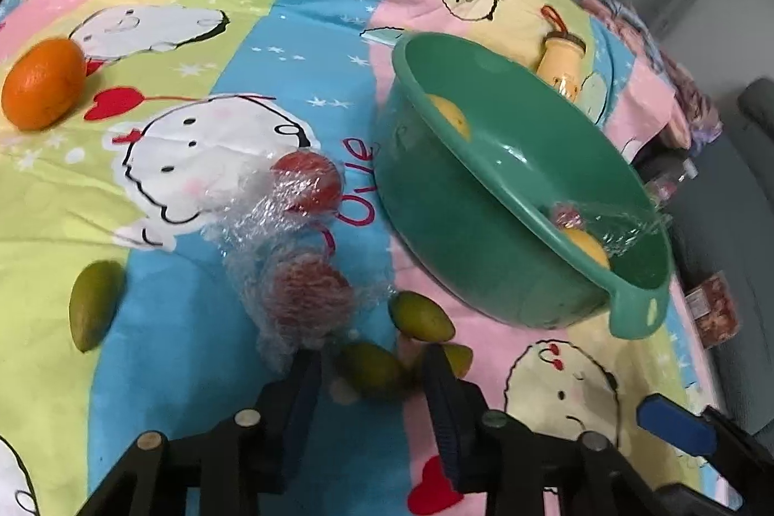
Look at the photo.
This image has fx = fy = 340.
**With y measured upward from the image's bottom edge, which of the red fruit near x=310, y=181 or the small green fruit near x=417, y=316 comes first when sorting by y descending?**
the red fruit

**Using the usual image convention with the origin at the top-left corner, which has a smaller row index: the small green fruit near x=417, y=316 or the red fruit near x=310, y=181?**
the red fruit

